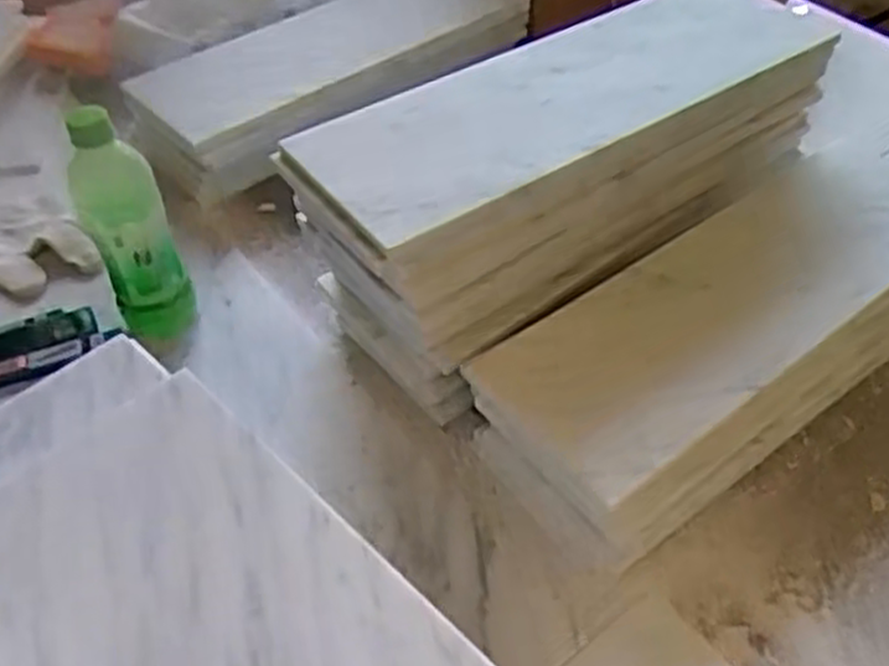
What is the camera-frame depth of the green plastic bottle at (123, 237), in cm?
69.8
